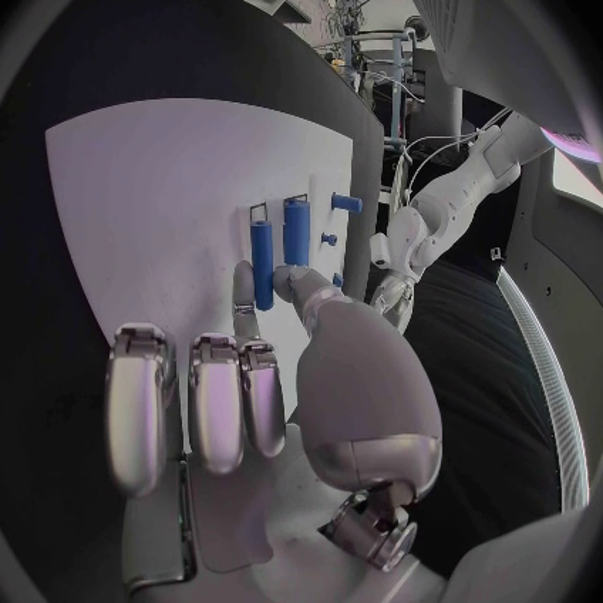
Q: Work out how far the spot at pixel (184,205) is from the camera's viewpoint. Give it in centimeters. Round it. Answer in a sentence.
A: From where the picture was taken, the spot at pixel (184,205) is about 10 centimeters away.
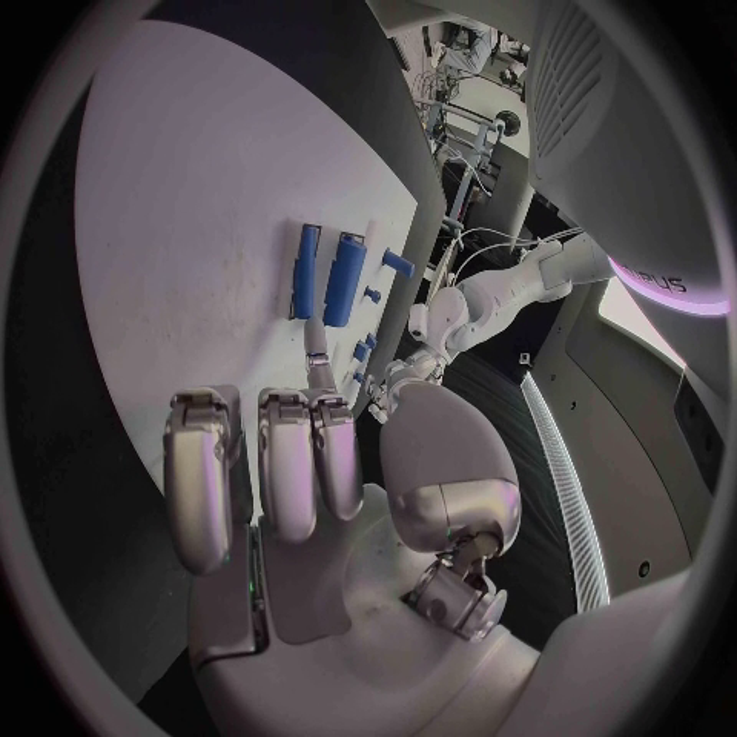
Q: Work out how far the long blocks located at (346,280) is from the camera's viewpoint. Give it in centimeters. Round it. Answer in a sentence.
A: From where the picture was taken, the long blocks located at (346,280) is about 16 centimeters away.
